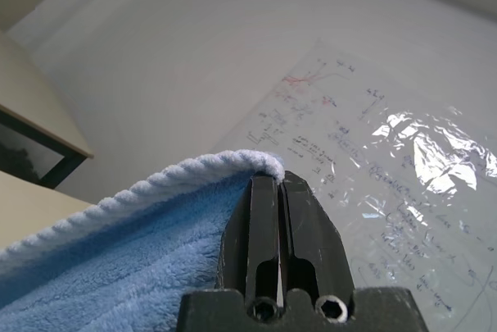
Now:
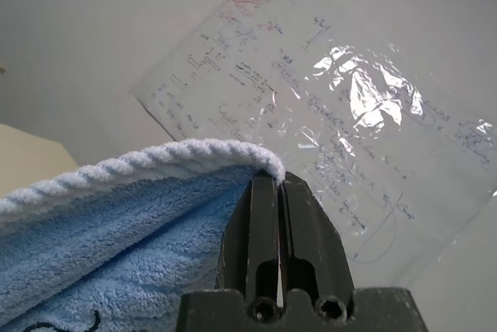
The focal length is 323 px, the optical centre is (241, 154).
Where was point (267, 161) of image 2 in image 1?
moved
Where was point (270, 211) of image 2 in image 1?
on the gripper
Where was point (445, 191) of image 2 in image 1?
out of view
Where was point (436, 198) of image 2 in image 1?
out of view
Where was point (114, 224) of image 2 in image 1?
hidden
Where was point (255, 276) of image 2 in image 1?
on the gripper
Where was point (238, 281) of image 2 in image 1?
on the gripper
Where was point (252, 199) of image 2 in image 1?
on the gripper
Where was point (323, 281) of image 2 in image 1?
on the gripper
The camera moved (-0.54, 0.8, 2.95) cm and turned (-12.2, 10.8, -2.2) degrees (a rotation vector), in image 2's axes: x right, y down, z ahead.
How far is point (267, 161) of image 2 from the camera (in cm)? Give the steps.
Same point in image 1: it moved, so can't triangulate
Depth ≈ 12.0 cm
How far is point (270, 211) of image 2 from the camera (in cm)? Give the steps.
Same point in image 1: it moves with the camera, so can't triangulate
Depth ≈ 9.9 cm
